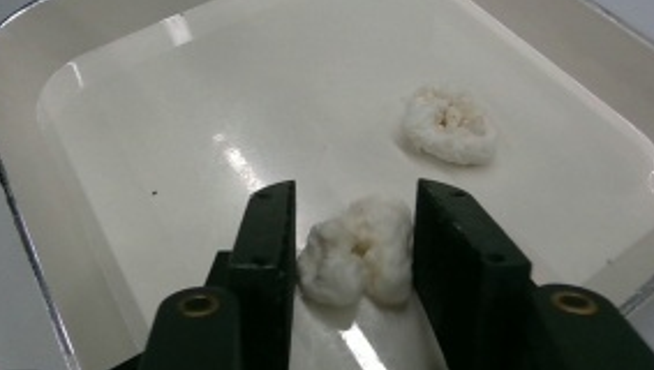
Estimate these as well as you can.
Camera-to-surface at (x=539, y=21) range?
5.8 inches.

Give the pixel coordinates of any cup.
The camera can't see the cup from here.

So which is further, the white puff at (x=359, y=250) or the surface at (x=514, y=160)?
The surface at (x=514, y=160).

